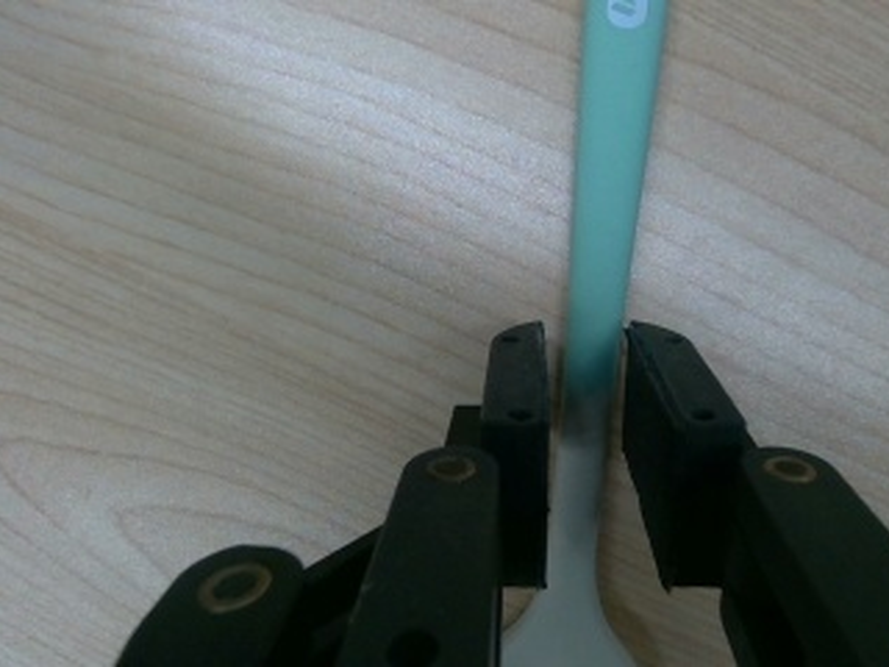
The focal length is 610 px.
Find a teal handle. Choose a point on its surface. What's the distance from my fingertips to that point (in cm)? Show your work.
Where the fingertips would meet: at (582, 368), depth ≈ 11.2 cm
Teal handle: at (598, 293), depth ≈ 9.8 cm
Forward = object depth - fingertip depth = 9.8 - 11.2 = -1.4 cm
Right of the fingertips ≈ 0.1 cm
Down from the fingertips ≈ -1.3 cm
Straight-line distance = √(forward² + right² + down²) = √((-1.4)² + 0.1² + (-1.3)²) = 1.9 cm
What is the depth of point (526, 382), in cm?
7.9
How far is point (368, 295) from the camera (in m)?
0.12
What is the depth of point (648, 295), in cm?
11.4
